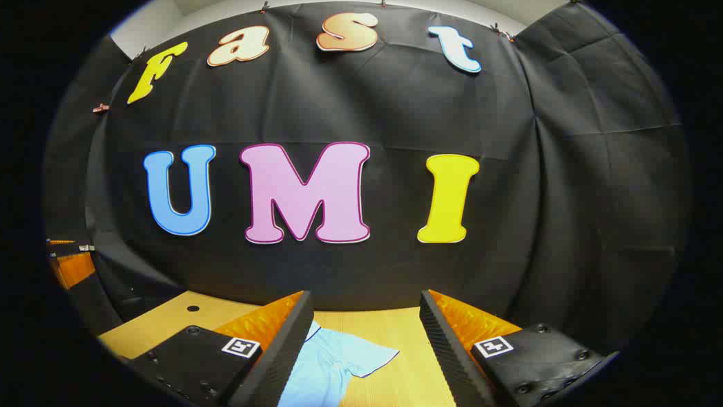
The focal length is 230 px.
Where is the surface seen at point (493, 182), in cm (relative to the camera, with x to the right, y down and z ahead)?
(42.4, -7.3, 61.3)

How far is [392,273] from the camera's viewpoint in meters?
0.650

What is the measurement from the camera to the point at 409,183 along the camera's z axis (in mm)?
597

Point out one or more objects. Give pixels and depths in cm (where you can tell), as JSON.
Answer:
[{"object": "shirt", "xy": [310, 390]}, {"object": "black booth wall", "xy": [365, 273], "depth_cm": 64.4}]

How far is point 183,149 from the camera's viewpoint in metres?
0.519

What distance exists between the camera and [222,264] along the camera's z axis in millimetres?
610

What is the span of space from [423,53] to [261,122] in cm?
57.0

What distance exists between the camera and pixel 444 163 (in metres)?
0.588

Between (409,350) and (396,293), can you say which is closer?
(409,350)

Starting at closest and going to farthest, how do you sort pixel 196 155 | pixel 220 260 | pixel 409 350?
1. pixel 409 350
2. pixel 196 155
3. pixel 220 260

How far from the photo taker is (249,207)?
1.877ft

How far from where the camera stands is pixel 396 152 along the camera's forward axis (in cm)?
58.0

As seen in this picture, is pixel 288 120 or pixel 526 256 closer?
pixel 288 120

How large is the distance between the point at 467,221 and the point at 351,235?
360mm

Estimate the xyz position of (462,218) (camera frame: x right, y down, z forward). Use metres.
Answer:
(0.308, 0.054, 0.624)

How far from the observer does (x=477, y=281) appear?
0.670 meters

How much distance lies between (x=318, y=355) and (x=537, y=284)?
0.739 meters

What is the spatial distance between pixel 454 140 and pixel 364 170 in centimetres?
29.1
